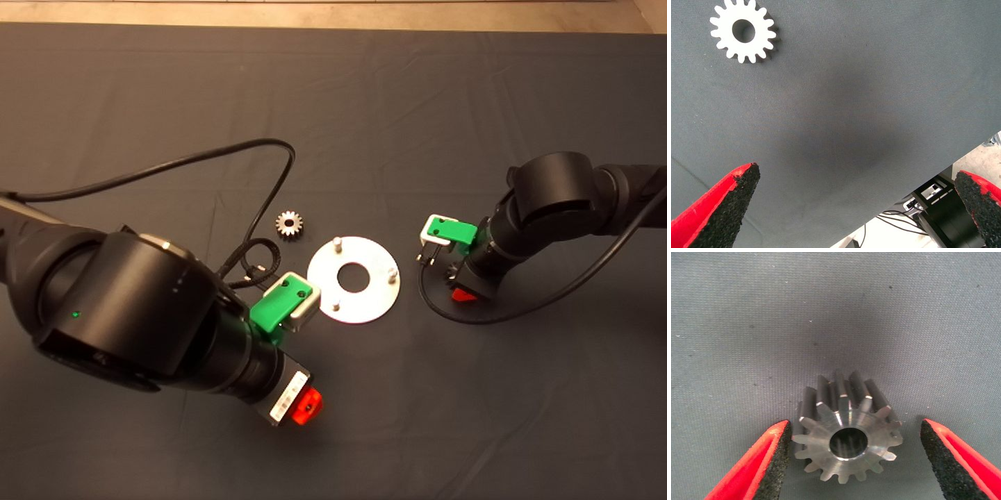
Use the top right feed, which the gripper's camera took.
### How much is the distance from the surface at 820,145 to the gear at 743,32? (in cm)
11.0 cm

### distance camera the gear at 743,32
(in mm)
144 mm

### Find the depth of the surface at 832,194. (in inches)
8.2 in

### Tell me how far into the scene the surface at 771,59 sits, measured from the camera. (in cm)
16.3 cm

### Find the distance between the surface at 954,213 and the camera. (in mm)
459 mm

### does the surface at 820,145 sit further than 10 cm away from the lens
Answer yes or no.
Yes

